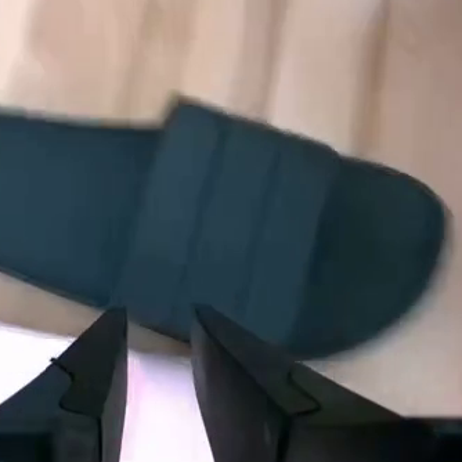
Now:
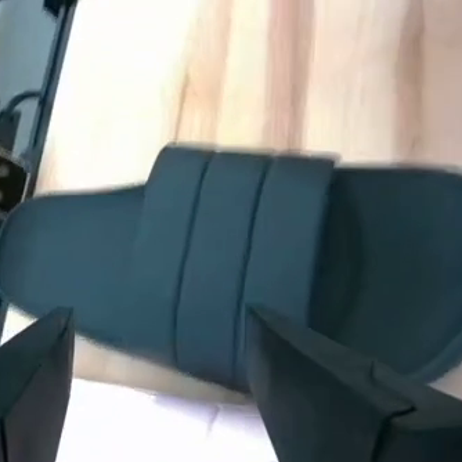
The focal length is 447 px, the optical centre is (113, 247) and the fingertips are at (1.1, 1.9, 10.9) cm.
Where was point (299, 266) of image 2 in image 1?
[301, 250]
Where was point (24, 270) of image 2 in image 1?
out of view
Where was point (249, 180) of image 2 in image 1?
[266, 158]
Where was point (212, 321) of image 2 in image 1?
[217, 293]
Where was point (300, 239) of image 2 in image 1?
[305, 226]
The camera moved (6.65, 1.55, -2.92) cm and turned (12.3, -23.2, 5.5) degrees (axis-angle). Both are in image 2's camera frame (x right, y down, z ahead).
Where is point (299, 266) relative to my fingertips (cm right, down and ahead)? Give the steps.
Match in image 1: (301, 250)
Lens distortion: small
Without the rotation = (301, 250) rotated by (-12.3, 23.2, -5.5) degrees = (590, 331)
Disparity in x = 590 − 299 = 291 px
Pixels from centre = 590 − 113 = 477 px
Depth = (focal length × move right − pixels from centre × move ahead) ÷ disparity = (447 × 6.65 − 477 × (-2.92)) ÷ 291 = (2972.55 − (-1392.84)) ÷ 291 = 4365.39 ÷ 291 = 15.0 cm
Right of the camera = (x − centre x) × depth ÷ focal length = (299 − 113) × 15.0 ÷ 447 = 6.2 cm
Down from the camera = (y − centre y) × depth ÷ focal length = (266 − 247) × 15.0 ÷ 447 = 0.6 cm
From the fingertips = (right, down, depth) − fingertips = (6.2, 0.6, 15.0) − (1.1, 1.9, 10.9) = (5.1, -1.3, 4.1) cm
Between the fingers? no
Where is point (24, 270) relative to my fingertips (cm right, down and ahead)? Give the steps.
Match in image 1: out of view, so can't triangulate
Depth ≈ 26.3 cm
Right of the camera = (x − centre x) × depth ÷ focal length = (24 − 113) × 26.3 ÷ 447 = -5.2 cm
Down from the camera = (y − centre y) × depth ÷ focal length = (270 − 247) × 26.3 ÷ 447 = 1.4 cm
From the fingertips = (right, down, depth) − fingertips = (-5.2, 1.4, 26.3) − (1.1, 1.9, 10.9) = (-6.3, -0.5, 15.4) cm
Between the fingers? no
